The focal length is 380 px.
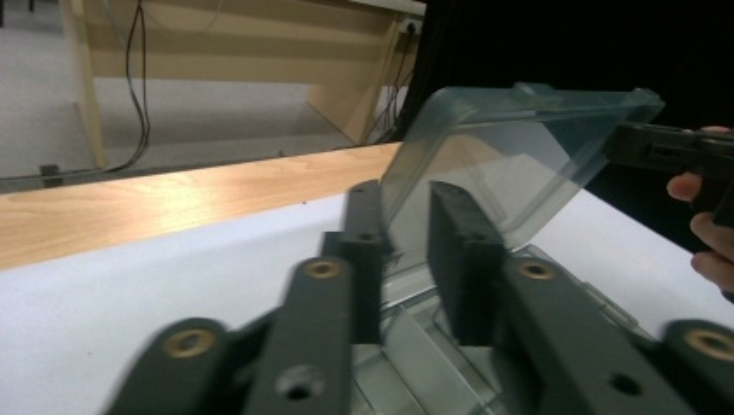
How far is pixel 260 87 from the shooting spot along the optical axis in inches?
91.22

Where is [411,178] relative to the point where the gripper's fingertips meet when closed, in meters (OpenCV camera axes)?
(0.005, -0.011, 0.014)

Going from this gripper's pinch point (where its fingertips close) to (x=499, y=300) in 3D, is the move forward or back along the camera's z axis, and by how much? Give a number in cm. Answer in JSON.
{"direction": "back", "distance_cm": 3.2}

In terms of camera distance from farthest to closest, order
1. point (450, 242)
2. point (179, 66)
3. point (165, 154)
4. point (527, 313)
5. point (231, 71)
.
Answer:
point (165, 154) > point (231, 71) > point (179, 66) > point (450, 242) > point (527, 313)

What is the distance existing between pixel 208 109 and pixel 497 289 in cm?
209.8

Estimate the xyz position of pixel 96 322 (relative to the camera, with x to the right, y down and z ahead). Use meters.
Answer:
(-0.143, 0.061, 0.196)

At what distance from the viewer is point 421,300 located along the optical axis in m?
0.221

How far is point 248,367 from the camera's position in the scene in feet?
0.214

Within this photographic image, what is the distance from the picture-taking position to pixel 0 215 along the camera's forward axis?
0.849 ft

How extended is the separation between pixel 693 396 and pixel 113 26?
57.07 inches

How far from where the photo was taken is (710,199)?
0.224 metres

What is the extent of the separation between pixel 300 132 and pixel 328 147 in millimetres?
188

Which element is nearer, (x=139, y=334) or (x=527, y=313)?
(x=527, y=313)

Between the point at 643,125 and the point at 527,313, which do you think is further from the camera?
the point at 643,125

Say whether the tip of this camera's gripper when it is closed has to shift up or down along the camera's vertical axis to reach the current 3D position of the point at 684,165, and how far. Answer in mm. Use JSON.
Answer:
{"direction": "up", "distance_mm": 27}

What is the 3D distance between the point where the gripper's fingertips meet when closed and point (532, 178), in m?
0.133

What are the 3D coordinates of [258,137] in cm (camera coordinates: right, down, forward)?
(-52.9, -34.4, 183.6)

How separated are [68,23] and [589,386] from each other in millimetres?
1644

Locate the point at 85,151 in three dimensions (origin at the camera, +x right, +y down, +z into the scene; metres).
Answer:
(-1.075, -0.216, 1.423)

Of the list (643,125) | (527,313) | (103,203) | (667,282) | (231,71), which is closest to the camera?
(527,313)

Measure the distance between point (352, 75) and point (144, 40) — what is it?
2.777ft

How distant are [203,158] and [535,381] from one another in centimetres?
169.9

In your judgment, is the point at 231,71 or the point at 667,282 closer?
the point at 667,282

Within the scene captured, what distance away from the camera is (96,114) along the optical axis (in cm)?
126.8

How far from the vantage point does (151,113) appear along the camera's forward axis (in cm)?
176.5

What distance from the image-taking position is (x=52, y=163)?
1.325m

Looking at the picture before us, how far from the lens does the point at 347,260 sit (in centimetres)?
8.0
